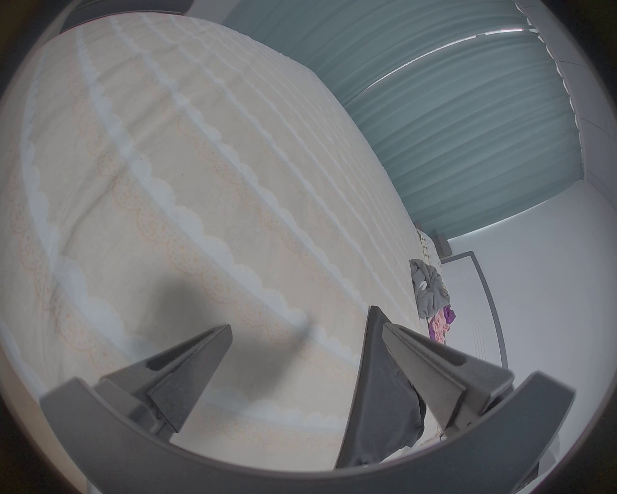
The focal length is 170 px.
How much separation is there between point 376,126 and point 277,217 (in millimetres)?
1488

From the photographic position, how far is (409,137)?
1091mm

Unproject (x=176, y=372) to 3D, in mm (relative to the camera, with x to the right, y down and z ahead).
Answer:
(-48, 45, 42)

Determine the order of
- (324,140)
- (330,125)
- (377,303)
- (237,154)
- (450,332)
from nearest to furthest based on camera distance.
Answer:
(237,154) < (377,303) < (324,140) < (330,125) < (450,332)

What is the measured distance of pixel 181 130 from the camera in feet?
0.343

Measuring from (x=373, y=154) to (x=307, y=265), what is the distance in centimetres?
111.1

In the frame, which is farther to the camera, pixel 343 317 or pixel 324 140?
pixel 324 140

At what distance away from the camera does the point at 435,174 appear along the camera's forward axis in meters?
1.199

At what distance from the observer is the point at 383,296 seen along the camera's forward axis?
0.960ft

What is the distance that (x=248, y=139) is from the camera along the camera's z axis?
0.163m

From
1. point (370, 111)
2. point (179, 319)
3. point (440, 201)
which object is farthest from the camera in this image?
point (440, 201)

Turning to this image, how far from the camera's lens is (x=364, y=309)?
0.229m

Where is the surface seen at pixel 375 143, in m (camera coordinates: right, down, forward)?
(0.582, -0.884, 1.221)

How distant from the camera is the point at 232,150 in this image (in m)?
0.142

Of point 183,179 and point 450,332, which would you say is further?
point 450,332

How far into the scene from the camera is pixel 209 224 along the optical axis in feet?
0.356

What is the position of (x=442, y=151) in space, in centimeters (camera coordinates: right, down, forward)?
(114.3, -81.2, 104.9)

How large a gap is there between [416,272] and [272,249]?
2.029ft

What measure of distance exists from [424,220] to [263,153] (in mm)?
1881

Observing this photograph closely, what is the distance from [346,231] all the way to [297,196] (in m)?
0.103

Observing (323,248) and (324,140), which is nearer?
(323,248)

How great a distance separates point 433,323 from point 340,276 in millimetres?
731

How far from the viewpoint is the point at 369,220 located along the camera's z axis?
14.22 inches
